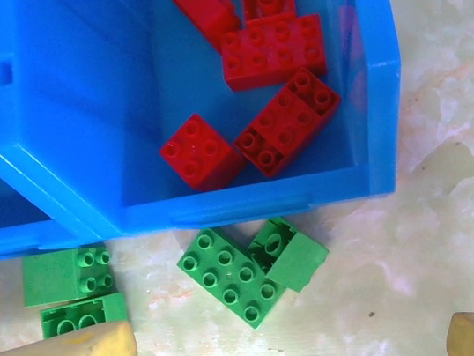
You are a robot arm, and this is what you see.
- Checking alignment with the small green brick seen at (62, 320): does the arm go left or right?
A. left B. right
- A.
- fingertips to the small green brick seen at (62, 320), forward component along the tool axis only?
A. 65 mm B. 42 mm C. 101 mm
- C.
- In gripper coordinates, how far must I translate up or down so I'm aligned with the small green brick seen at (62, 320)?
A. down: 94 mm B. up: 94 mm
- A.
